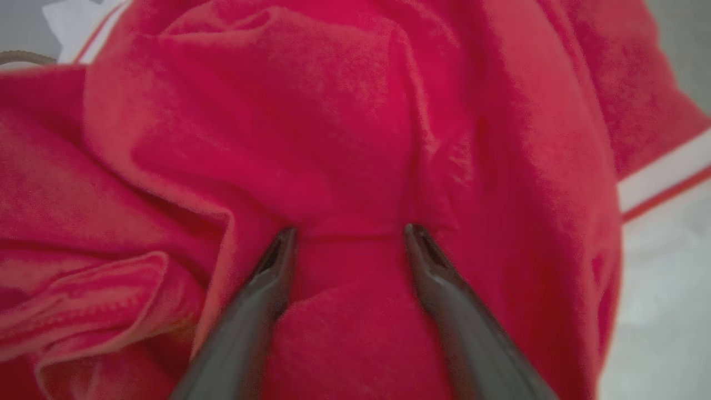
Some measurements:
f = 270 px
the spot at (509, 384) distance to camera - 5.3 cm
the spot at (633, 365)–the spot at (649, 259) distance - 4.2 cm
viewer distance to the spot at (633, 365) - 9.7 cm
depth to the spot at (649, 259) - 10.3 cm
